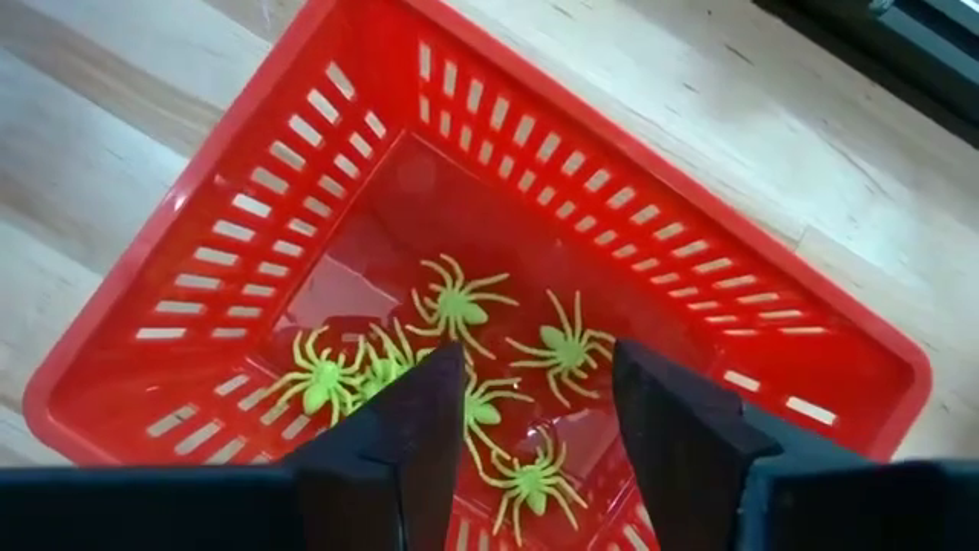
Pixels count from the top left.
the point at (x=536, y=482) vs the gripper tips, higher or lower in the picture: lower
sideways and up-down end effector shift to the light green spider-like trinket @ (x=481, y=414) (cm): left 1.6, then down 3.7
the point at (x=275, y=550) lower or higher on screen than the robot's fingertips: lower
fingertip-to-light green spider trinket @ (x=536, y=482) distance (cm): 6.3
